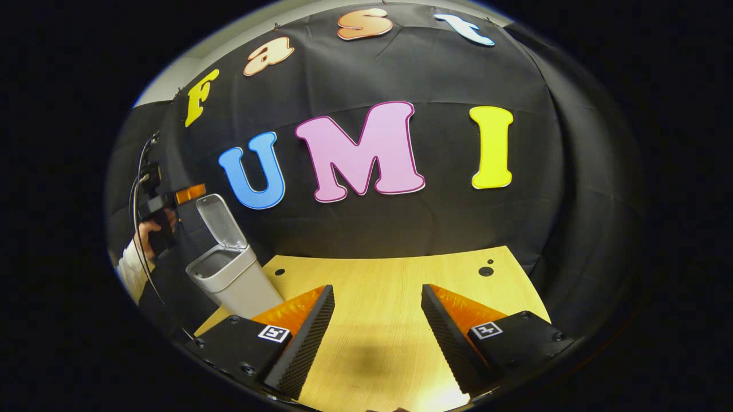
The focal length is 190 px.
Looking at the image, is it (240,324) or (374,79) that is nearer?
(240,324)

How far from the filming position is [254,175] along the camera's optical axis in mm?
606

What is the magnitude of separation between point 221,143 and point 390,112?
2.302ft

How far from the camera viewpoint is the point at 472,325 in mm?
72

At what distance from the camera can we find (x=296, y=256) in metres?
0.819

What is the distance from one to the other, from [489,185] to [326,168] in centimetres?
52.3

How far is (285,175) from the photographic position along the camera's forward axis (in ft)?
1.958

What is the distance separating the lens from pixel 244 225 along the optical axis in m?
0.754

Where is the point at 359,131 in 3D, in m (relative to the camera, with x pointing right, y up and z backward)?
(-0.027, 0.262, -0.489)

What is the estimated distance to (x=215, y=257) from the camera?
47.6 centimetres

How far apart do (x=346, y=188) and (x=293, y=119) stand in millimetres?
323

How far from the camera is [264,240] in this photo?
0.784 m

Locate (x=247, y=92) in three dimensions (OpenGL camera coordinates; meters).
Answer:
(-0.479, 0.533, -0.449)

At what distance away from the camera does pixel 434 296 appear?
11.7cm

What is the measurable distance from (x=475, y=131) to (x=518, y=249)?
57.8 cm

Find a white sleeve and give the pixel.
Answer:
(130, 269)

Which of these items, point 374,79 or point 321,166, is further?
point 321,166

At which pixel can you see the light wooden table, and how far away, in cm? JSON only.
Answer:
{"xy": [390, 274], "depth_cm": 61.4}
